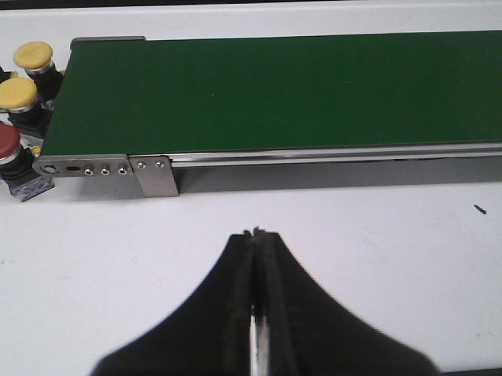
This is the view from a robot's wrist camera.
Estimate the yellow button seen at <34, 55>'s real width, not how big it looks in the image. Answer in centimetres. 3.7 cm
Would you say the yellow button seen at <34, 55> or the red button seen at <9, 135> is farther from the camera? The yellow button
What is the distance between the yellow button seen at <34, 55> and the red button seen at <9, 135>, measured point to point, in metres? 0.102 m
